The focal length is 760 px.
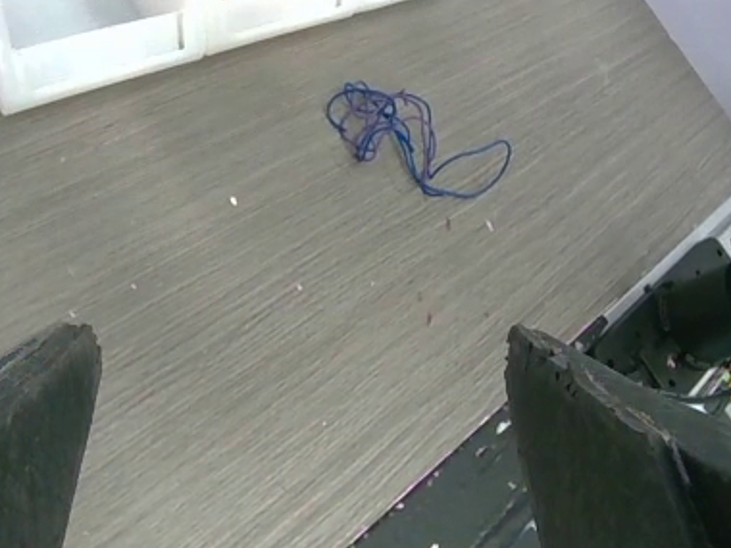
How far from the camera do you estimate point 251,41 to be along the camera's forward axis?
442mm

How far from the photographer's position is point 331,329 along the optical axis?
432mm

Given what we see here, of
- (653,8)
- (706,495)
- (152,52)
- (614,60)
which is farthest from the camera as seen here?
(653,8)

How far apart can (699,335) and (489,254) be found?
6.28 inches

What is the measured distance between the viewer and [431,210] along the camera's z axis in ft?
1.645

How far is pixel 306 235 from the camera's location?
0.446 metres

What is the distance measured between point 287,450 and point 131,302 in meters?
0.111

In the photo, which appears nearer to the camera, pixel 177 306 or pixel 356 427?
pixel 177 306

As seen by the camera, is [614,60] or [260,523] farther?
[614,60]

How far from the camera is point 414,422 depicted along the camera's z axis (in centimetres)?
43.8

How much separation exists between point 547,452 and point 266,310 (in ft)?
0.983

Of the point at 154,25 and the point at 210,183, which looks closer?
the point at 154,25

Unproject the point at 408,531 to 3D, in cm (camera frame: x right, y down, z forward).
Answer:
(2.3, 13.9, 41.3)

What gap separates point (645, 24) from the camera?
722mm

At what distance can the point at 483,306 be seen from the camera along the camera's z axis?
0.494 meters

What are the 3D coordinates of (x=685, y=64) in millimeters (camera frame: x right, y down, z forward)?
(303, -200, 729)

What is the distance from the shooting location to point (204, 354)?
0.389 meters

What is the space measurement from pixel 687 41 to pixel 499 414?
50.9cm

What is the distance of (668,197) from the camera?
63.7cm

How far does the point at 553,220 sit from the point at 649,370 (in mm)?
123

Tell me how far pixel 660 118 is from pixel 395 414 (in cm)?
40.5

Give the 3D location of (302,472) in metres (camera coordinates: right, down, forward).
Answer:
(-0.033, 0.103, 0.394)

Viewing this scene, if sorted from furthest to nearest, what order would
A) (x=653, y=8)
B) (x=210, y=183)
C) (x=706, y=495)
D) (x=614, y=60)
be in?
(x=653, y=8)
(x=614, y=60)
(x=210, y=183)
(x=706, y=495)
